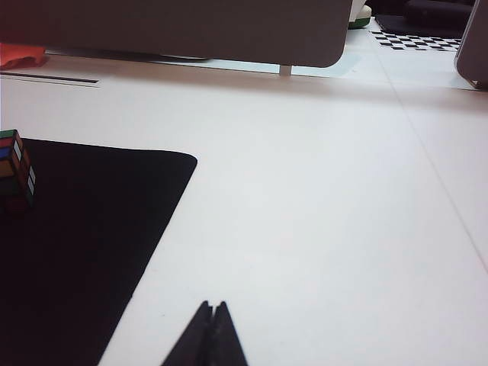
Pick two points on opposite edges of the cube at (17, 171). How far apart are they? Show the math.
Physical span ≈ 7.5 cm
Edges: (17, 132), (17, 212)
Span in the image = 212 - 132 = 80 px
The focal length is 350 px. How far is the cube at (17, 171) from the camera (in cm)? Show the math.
Distance = focal length × physical span / span in the image = 350 × 7.5 / 80 = 32.8 cm
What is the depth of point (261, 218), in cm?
33.0
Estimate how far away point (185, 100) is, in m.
0.563
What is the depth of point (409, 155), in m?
0.442
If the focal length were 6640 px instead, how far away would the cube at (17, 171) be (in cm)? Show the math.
Distance = focal length × physical span / span in the image = 6640 × 7.5 / 80 = 622.5 cm
